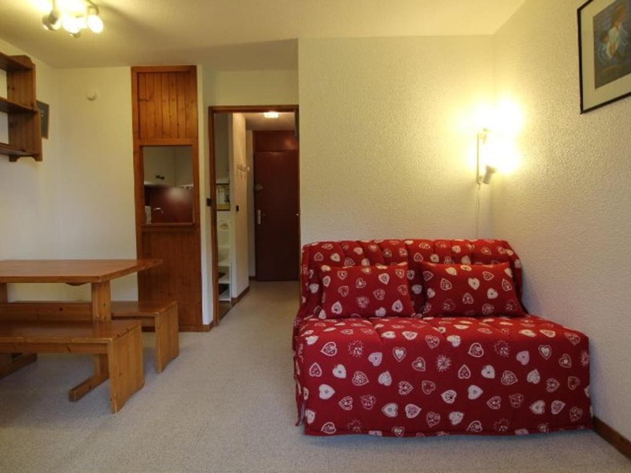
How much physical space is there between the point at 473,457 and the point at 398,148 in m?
1.94

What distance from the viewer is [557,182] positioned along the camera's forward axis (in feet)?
6.48

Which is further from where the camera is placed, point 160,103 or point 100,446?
point 160,103

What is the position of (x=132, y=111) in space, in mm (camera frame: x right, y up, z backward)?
(-1586, 1085, -3203)

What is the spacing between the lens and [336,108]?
269 cm

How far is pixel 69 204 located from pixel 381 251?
9.13ft

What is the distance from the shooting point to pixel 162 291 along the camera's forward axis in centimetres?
329

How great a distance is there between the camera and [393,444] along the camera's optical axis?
5.41 ft

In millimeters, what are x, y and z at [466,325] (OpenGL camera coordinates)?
(748, -442, -1837)

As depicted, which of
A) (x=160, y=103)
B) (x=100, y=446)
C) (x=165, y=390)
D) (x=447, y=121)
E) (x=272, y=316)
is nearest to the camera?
(x=100, y=446)

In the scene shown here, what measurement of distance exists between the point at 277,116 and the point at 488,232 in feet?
10.4

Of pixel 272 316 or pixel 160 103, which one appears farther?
pixel 272 316

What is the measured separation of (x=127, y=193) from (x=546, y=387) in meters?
3.30

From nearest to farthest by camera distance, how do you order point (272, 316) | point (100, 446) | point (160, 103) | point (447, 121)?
point (100, 446) < point (447, 121) < point (160, 103) < point (272, 316)

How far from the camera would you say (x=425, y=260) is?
235 centimetres

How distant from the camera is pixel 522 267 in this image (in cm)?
228

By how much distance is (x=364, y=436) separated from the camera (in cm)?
172

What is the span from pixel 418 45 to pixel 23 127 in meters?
2.91

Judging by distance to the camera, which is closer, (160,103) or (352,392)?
(352,392)

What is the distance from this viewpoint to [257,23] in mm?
2475

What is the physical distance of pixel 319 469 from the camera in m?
1.50

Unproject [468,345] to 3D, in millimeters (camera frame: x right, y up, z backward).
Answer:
(689, -491, -1672)

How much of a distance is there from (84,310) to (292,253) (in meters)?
3.56
